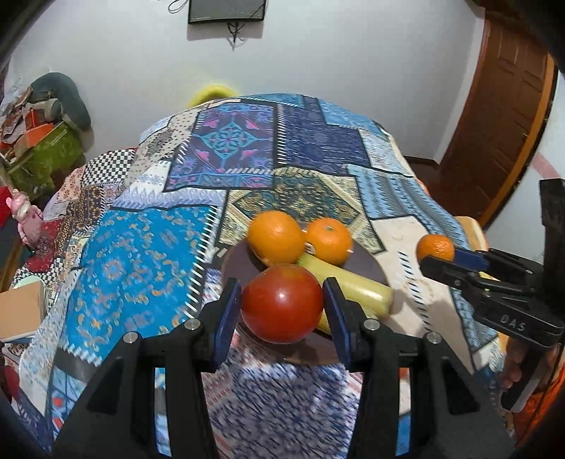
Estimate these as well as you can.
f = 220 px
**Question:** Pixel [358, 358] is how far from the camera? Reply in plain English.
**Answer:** From where the picture was taken, pixel [358, 358] is about 6.4 cm away.

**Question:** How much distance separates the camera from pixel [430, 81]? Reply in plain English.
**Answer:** Pixel [430, 81] lies at roughly 117.2 cm from the camera.

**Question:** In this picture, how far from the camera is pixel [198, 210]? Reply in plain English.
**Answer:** The camera is separated from pixel [198, 210] by 30.8 cm.

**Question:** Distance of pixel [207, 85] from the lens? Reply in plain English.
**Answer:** Pixel [207, 85] is at a depth of 101.2 cm.

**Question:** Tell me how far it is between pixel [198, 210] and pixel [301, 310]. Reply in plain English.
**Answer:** The real-world distance between pixel [198, 210] and pixel [301, 310] is approximately 25.6 cm.

